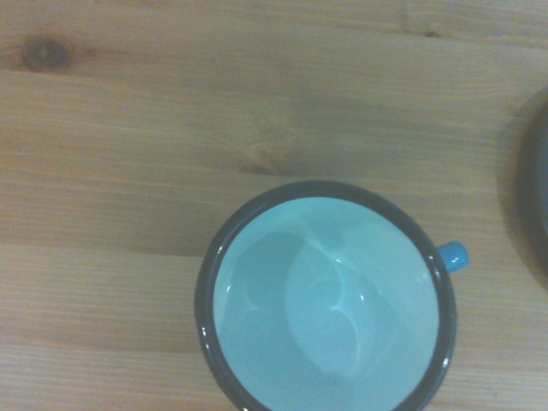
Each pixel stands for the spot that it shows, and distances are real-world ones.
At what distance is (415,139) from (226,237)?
152mm

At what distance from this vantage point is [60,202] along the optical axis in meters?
0.259

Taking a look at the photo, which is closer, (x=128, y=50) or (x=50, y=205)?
(x=50, y=205)

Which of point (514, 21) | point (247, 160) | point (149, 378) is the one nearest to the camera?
point (149, 378)

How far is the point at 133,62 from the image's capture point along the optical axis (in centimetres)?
28.3

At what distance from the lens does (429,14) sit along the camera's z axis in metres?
0.308

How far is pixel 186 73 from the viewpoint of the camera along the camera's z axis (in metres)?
0.284

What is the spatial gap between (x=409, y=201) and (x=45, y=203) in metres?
0.186

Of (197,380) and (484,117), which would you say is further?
(484,117)

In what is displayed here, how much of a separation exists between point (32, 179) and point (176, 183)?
7.1cm

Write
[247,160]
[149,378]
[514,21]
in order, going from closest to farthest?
[149,378], [247,160], [514,21]

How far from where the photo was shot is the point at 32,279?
0.248 meters

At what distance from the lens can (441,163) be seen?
0.284 meters

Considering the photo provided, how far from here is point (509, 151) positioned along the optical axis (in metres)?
0.289

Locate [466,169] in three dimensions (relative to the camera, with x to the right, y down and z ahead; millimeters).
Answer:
(106, -23, 284)

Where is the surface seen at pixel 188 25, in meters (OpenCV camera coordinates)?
(-0.046, -0.105, 0.292)

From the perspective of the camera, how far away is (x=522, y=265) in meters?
0.271

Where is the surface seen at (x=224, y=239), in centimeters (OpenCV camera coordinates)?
(-1.6, 1.0, 17.8)

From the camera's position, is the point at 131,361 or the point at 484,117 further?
the point at 484,117

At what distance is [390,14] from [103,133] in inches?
7.01

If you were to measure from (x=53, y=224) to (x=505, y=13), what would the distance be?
0.283 meters

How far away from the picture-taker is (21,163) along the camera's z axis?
263mm

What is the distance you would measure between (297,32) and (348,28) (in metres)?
0.030
